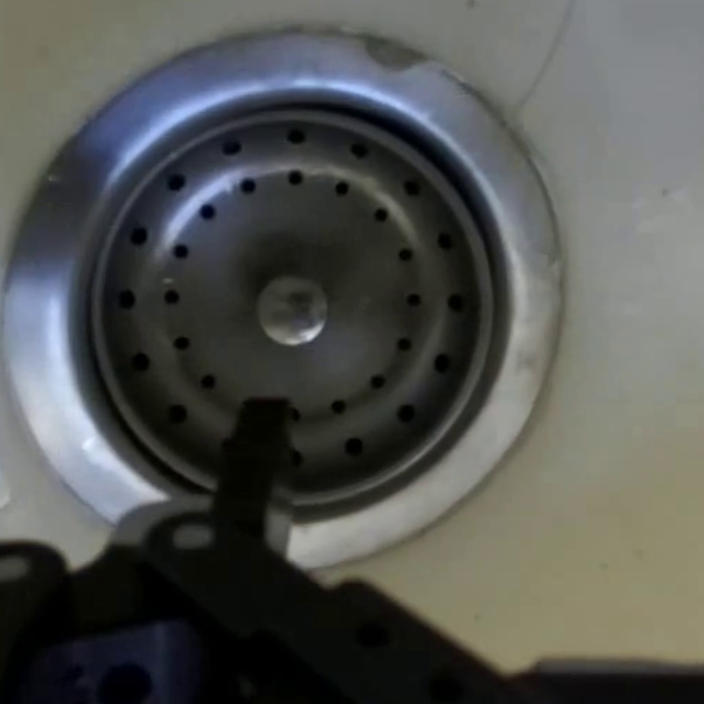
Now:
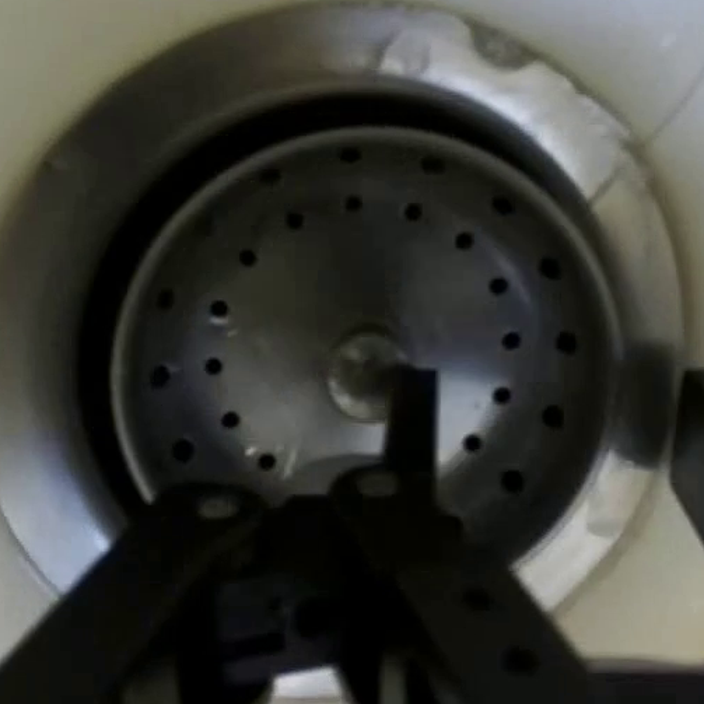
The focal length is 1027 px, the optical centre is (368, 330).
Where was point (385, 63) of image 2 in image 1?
[300, 79]
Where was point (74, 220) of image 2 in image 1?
[71, 221]
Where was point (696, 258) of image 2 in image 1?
[556, 200]
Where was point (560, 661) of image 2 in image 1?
on the gripper
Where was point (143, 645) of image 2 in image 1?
on the gripper
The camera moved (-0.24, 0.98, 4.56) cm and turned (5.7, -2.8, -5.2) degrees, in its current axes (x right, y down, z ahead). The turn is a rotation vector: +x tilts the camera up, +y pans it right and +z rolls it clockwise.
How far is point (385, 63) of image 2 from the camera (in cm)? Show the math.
In image 1: (300, 79)
Lens distortion: small
Corrected for the turn = (300, 79) rotated by (-5.7, 2.8, 5.2) degrees = (369, 182)
Shift in y = 182 - 63 = 119 px
Pixels from centre = 182 - 330 = -148 px
Depth = (focal length × move down - pixels from centre × move ahead) / shift = (1027 × 0.98 - (-148) × 4.56) / 119 = (1006.46 - (-674.88)) / 119 = 1681.34 / 119 = 14.1 cm
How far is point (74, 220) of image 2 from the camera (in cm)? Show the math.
In image 1: (71, 221)
Lens distortion: small
Corrected for the turn = (71, 221) rotated by (-5.7, 2.8, 5.2) degrees = (133, 301)
Shift in y = 301 - 220 = 81 px
Pixels from centre = 301 - 330 = -29 px
Depth = (focal length × move down - pixels from centre × move ahead) / shift = (1027 × 0.98 - (-29) × 4.56) / 81 = (1006.46 - (-132.24)) / 81 = 1138.7 / 81 = 14.1 cm
